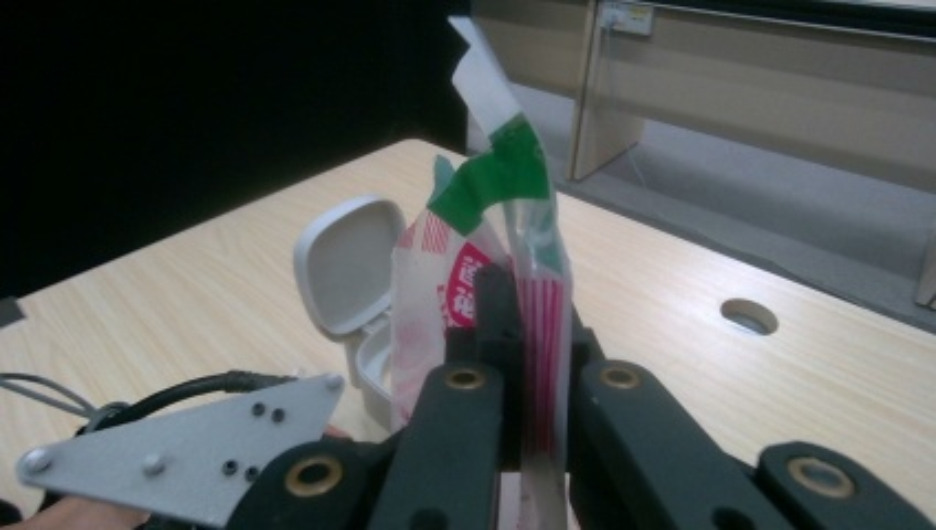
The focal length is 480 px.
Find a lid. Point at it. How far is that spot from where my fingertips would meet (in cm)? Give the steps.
Where the fingertips would meet: pixel (505, 293), depth ≈ 11.2 cm
Lid: pixel (345, 244), depth ≈ 26.3 cm
Forward = object depth − fingertip depth = 26.3 − 11.2 = 15.1 cm
Right of the fingertips ≈ -7.5 cm
Down from the fingertips ≈ -1.8 cm
Distance = √(forward² + right² + down²) = √(15.1² + (-7.5)² + (-1.8)²) = 17.0 cm
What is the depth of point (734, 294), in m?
0.478
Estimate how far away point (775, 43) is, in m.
1.425
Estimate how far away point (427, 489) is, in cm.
5.1
